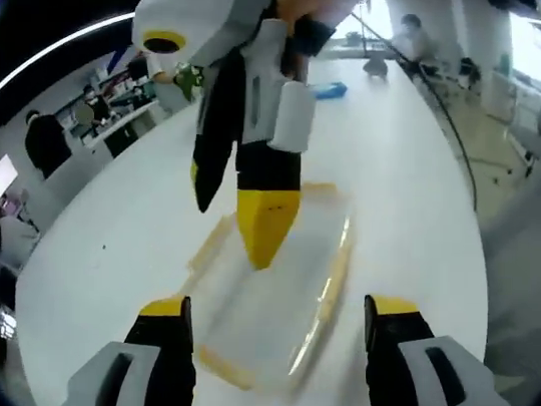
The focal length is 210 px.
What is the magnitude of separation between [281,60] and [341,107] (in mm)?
523

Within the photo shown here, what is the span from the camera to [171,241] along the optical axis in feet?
0.959

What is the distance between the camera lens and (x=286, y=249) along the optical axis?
0.789 feet

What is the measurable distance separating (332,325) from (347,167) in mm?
240

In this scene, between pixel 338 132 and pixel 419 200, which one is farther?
pixel 338 132

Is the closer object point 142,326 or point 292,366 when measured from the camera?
point 142,326

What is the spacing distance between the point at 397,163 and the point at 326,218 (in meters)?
0.167

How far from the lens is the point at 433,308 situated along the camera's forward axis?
0.457ft

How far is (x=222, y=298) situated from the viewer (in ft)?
0.688

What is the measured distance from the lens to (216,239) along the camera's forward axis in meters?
0.269

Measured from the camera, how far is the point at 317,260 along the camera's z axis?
0.219 m

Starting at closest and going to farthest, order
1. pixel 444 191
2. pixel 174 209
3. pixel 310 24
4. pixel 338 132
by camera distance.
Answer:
pixel 310 24, pixel 444 191, pixel 174 209, pixel 338 132

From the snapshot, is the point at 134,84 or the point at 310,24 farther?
the point at 134,84

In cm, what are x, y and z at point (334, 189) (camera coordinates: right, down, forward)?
(9.0, -1.8, 29.3)

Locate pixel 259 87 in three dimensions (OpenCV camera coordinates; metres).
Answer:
(-0.005, -0.051, 0.085)

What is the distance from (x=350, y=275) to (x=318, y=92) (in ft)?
1.938

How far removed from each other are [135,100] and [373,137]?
4.937 meters

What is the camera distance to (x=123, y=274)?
10.31 inches

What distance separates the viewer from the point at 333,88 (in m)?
0.593

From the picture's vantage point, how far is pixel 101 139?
74.60 inches

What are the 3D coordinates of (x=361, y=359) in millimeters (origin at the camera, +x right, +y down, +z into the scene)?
(75, 133, 132)

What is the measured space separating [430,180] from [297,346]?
0.288 meters

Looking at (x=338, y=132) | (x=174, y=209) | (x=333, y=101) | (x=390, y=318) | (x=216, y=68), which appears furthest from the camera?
(x=333, y=101)
